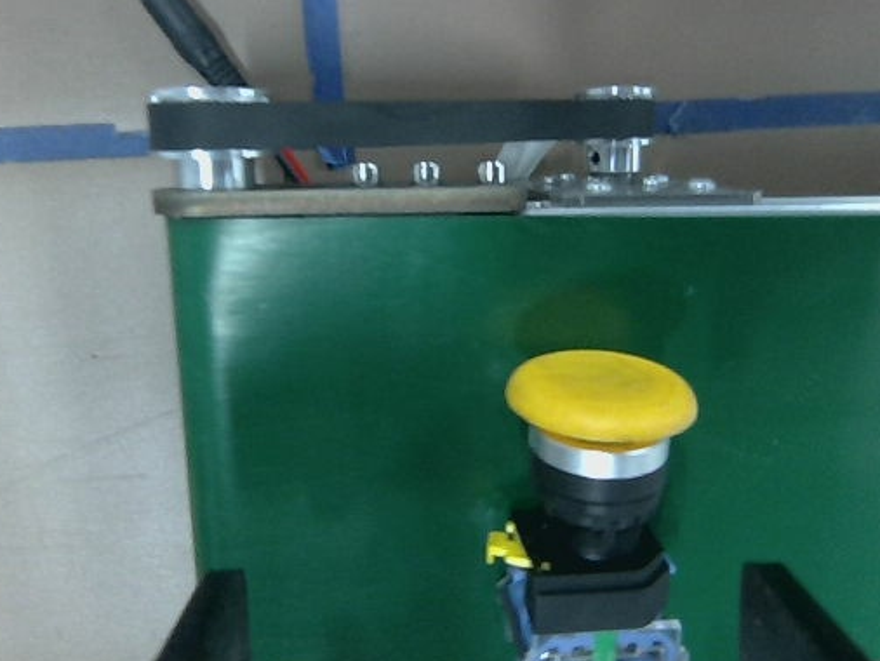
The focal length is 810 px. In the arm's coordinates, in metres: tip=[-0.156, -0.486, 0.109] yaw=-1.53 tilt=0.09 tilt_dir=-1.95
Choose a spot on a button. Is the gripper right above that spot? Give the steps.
Button: pixel (597, 536)
Going straight down, the gripper lands at: (465, 515)
Error right in the picture ~ 0.026 m
Error up in the picture ~ 0.003 m
Picture right, in the arm's axes = (cos(yaw), sin(yaw)) = (cos(-1.53), sin(-1.53)) = (0.041, -0.999)
Picture up, in the arm's axes = (-sin(yaw), cos(yaw)) = (0.999, 0.041)
Move = error right * picture right + error up * picture up = 0.026 * (0.041, -0.999) + 0.003 * (0.999, 0.041) = (0.004, -0.026) m
Goal = tip + move = (-0.156, -0.486) + (0.004, -0.026) = (-0.152, -0.512) m
Length of the move = sqrt(0.004**2 + (-0.026)**2) = 0.026 m
Lined up (within 0.02 m)? 0.026 >= 0.02, so no
